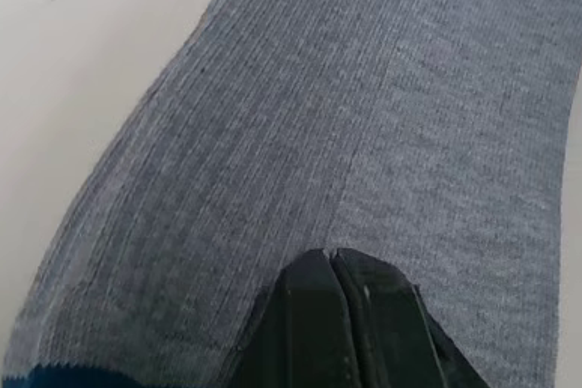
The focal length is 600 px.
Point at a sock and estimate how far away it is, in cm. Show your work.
Location: (367, 90)
Edges: (84, 186), (558, 247)
Apparent size = sqrt((558 - 84)**2 + (247 - 186)**2) = 478 px
Real size ~ 8.3 cm
Distance from the camera = focal length * real size / apparent size = 600 * 8.3 / 478 = 10.4 cm
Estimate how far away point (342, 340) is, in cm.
6.6
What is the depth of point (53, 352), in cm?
7.3
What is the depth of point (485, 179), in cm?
10.9
